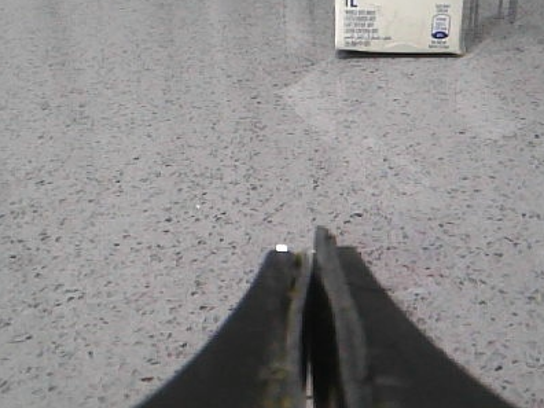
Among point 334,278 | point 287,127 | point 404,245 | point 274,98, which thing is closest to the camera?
point 334,278

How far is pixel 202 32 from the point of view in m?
0.448

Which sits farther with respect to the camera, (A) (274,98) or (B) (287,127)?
(A) (274,98)

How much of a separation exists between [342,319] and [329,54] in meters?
0.330

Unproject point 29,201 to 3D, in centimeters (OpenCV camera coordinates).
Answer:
(-9.7, -0.2, 27.9)

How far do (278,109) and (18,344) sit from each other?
173 millimetres

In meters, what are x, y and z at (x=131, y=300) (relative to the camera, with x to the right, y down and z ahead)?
(-0.045, 0.030, 0.224)

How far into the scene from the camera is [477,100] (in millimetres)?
333

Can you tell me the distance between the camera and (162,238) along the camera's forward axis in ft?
0.824

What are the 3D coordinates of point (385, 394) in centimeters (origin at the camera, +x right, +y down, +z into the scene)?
(1.1, 1.9, 6.9)

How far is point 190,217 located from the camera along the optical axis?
26.2 centimetres

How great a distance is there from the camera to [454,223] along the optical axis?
24.7 cm

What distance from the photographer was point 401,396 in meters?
0.069

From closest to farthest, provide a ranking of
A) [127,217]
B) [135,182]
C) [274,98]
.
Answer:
[127,217] → [135,182] → [274,98]

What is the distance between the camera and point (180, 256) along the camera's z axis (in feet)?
0.793

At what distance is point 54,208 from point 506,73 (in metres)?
0.241

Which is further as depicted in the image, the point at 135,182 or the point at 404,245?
the point at 135,182

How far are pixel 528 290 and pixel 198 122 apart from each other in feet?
0.587

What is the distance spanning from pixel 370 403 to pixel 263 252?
173 mm

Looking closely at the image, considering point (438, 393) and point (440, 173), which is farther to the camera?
point (440, 173)

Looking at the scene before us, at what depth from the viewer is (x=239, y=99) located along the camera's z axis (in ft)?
1.155

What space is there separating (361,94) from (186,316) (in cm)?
17.6

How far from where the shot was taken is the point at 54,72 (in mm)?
400
